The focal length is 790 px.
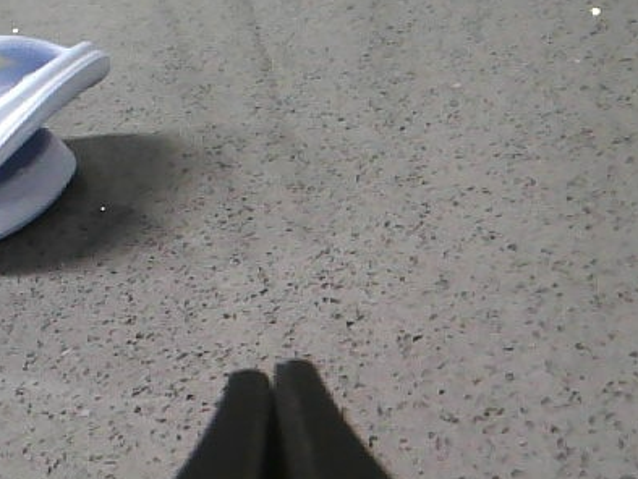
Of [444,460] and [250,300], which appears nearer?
[444,460]

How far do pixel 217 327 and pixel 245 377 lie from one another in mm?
162

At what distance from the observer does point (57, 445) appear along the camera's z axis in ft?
0.811

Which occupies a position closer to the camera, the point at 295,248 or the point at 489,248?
the point at 489,248

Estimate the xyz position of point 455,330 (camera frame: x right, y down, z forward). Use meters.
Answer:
(0.041, 0.027, 0.242)

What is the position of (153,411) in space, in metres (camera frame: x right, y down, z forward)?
(-0.052, 0.054, 0.248)

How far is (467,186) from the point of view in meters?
0.292

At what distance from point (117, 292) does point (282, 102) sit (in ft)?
0.424

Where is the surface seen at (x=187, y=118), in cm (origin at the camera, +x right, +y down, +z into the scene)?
(-6.6, -6.0, 38.9)

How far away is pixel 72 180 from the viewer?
0.370 meters

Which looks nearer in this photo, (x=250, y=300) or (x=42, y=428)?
(x=42, y=428)

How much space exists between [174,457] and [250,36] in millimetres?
276

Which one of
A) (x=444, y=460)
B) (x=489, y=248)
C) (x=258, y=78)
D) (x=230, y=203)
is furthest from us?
(x=258, y=78)

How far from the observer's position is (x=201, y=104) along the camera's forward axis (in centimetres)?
39.5

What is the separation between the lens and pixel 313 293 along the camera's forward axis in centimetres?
27.0

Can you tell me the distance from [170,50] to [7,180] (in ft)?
0.539

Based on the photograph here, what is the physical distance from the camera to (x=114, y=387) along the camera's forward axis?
260 mm

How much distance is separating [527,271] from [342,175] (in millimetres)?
92

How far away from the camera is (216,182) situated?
338mm

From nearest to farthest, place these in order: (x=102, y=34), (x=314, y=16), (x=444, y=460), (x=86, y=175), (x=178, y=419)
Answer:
(x=444, y=460) → (x=178, y=419) → (x=86, y=175) → (x=314, y=16) → (x=102, y=34)

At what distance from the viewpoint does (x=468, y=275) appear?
0.258 metres

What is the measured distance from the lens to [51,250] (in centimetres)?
33.1

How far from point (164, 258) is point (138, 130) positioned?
0.360 feet
